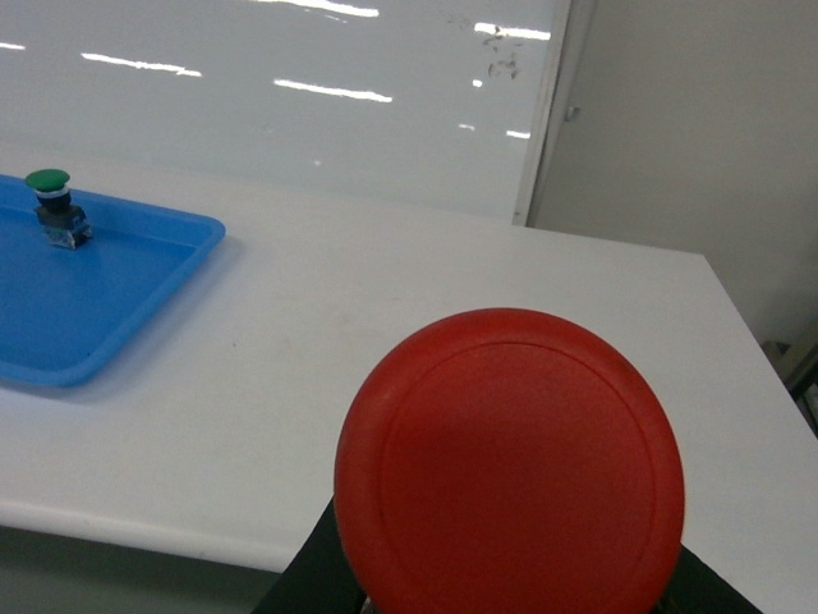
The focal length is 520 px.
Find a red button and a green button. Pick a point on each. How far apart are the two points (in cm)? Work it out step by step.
Red button: at (510, 467), depth: about 6.3 cm
Green button: at (54, 205), depth: about 50.0 cm
Difference across the image: about 39.3 cm
Depth difference = 50.0 - 6.3 = 43.7 cm
Total distance = sqrt(difference across the image^2 + depth difference^2) = sqrt(39.3^2 + 43.7^2) = 58.8 cm
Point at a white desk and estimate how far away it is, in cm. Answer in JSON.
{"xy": [384, 320], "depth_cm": 51.5}
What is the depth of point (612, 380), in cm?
6.5
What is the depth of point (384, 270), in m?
0.58
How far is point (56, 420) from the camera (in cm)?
37.9
